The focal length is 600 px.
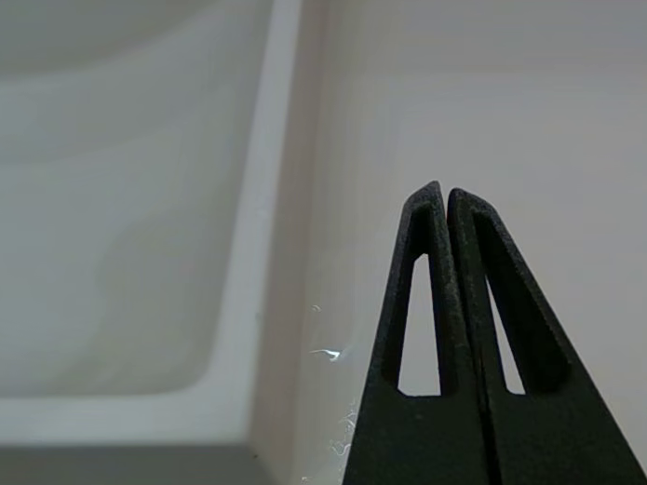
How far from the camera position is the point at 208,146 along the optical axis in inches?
14.04

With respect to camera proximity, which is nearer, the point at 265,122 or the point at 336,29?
the point at 265,122

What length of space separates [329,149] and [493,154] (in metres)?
0.09

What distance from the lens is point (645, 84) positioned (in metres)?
0.33

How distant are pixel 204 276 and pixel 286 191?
3.29 inches

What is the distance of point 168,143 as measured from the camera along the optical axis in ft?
1.25

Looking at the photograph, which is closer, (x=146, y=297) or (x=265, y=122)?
(x=265, y=122)

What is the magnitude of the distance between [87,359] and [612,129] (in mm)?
305

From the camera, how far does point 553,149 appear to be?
0.32 meters

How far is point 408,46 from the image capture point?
0.37m

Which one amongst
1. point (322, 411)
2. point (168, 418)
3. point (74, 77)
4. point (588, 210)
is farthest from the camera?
point (74, 77)

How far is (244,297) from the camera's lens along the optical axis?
8.68 inches

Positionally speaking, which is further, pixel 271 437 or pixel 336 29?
pixel 336 29

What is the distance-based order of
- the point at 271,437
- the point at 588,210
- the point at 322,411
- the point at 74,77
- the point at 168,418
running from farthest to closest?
the point at 74,77 > the point at 588,210 > the point at 322,411 > the point at 271,437 > the point at 168,418

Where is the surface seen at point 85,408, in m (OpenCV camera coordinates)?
(-0.074, 0.052, 0.200)

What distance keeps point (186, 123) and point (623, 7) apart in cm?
29.4

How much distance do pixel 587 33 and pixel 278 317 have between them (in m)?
0.28

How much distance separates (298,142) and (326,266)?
0.202 ft

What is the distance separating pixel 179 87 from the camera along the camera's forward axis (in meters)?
0.40

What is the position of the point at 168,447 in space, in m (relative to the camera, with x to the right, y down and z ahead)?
(-0.047, 0.064, 0.196)

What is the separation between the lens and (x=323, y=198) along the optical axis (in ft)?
1.03

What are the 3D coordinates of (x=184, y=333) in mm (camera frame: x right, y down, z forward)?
(-68, 45, 311)

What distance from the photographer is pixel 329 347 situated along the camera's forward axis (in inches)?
10.67
